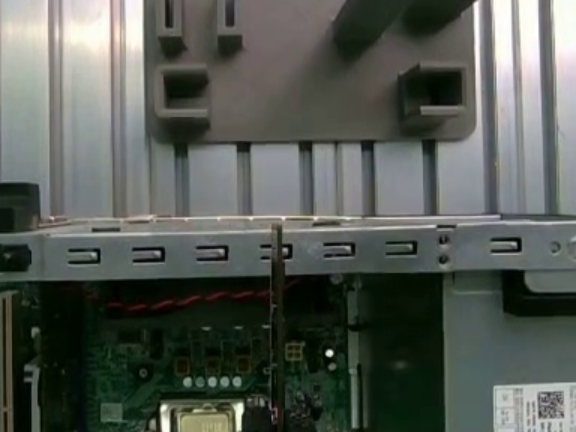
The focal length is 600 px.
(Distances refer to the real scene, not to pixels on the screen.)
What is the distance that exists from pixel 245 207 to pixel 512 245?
7.51 inches

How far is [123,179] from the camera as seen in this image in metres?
0.365

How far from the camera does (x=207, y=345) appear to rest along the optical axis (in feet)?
1.177

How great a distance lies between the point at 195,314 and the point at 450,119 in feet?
0.779

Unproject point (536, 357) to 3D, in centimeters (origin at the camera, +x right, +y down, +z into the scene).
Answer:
(9.3, 5.3, 23.2)

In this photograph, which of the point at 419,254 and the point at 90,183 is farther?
the point at 90,183

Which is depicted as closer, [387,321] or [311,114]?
[387,321]

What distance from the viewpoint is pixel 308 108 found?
1.231 ft

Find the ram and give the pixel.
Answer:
(278,323)

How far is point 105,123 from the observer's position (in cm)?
36.4

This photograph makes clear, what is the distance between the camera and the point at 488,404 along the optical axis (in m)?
0.231

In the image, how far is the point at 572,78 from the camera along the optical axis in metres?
0.396

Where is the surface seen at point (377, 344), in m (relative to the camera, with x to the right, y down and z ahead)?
(0.049, 0.071, 0.338)

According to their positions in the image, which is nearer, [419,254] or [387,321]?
[419,254]

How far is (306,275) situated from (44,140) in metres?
0.224

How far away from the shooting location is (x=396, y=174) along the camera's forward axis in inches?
15.15

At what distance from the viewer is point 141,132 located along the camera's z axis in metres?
0.367

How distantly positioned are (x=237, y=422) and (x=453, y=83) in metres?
0.236
